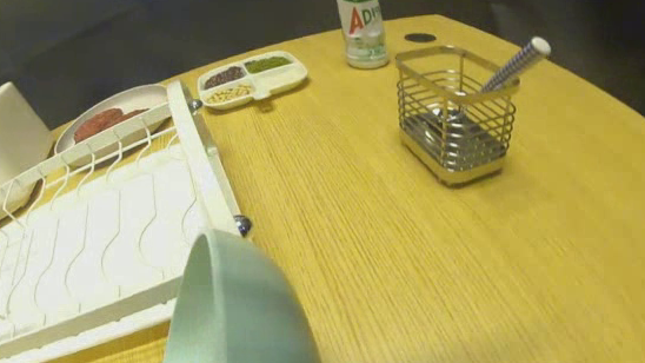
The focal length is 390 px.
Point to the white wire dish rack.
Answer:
[65, 262]

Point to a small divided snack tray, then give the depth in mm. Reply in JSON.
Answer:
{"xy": [253, 78], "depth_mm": 562}

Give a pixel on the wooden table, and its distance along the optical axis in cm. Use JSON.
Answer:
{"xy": [453, 285], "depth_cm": 24.6}

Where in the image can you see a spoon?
[514, 64]

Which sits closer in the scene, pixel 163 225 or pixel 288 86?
pixel 163 225

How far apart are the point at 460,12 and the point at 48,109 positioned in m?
1.040

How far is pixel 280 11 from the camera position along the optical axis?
0.801 m

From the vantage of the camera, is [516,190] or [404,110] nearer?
[516,190]

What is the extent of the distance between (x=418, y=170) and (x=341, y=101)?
0.179 m

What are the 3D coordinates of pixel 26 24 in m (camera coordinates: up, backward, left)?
(0.418, -0.554, 0.570)

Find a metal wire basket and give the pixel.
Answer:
[456, 123]

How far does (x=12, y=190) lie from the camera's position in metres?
0.381

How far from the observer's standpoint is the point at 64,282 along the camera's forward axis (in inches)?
11.88

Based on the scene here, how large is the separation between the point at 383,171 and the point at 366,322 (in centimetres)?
17.4

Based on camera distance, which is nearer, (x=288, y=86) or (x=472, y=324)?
(x=472, y=324)

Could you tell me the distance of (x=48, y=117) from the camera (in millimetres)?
698

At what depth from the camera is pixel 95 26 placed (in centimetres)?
64.5

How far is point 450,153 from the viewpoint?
1.043 feet

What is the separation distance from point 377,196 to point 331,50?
422mm

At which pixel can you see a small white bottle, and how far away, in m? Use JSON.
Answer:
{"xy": [361, 14], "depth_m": 0.487}

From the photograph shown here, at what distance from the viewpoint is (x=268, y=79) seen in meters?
0.553

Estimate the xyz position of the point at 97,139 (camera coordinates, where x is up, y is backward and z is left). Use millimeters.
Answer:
(66, -386, 252)

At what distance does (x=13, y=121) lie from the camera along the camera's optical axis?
437 millimetres
